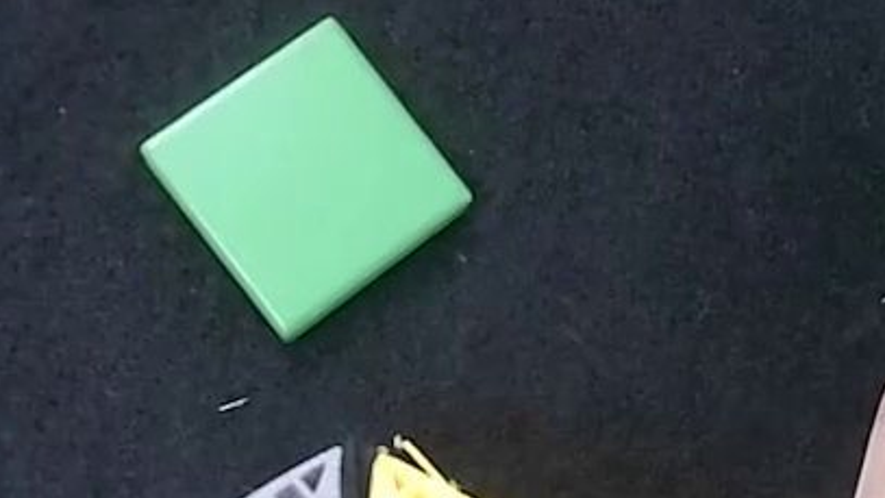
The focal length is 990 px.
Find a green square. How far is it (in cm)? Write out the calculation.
Location: (305, 181)
Opposite edges: (235, 81), (382, 275)
Size in pixels = √((382 − 235)² + (275 − 81)²) = 243 px
Physical size ≈ 3.5 cm
Distance = focal length × physical size ÷ size in pixels = 990 × 3.5 ÷ 243 = 14.3 cm
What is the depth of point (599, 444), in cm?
15.1
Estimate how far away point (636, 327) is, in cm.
15.4
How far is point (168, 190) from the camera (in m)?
0.143
